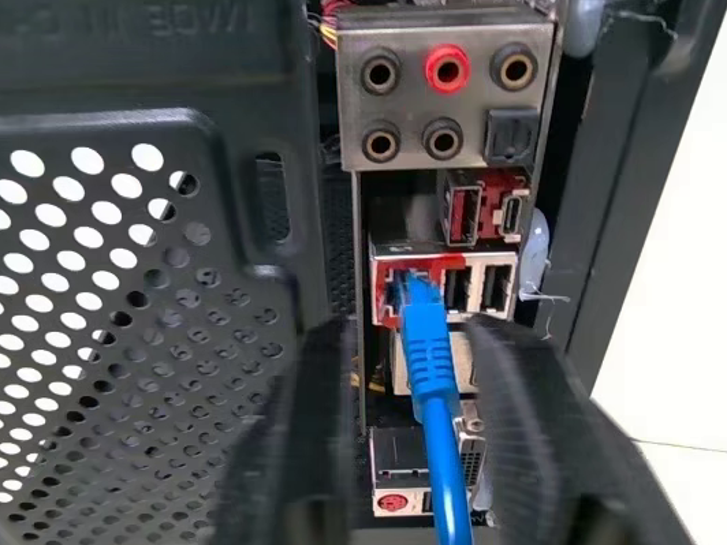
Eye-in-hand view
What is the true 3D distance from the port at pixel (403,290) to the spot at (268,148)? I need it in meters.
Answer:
0.041 meters
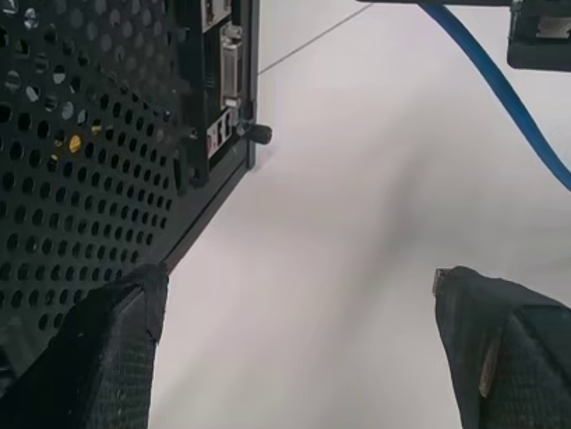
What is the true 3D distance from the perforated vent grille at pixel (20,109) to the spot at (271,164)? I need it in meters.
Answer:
0.183 meters
